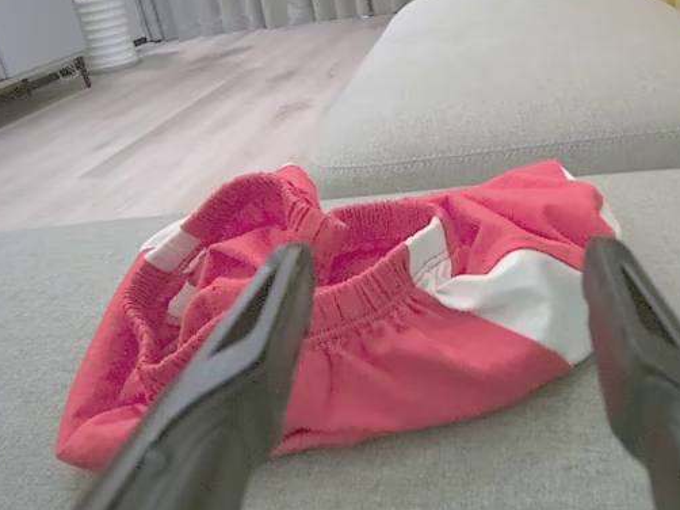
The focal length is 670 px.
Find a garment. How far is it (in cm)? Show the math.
Position in the image: (447, 328)
Edges: (323, 209), (344, 444)
Size in the image = √((344 - 323)² + (444 - 209)²) = 236 px
True size ≈ 8.6 cm
Depth = focal length × true size / size in the image = 670 × 8.6 / 236 = 24.4 cm
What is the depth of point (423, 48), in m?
0.97
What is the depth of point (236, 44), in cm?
349.4
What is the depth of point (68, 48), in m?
2.83
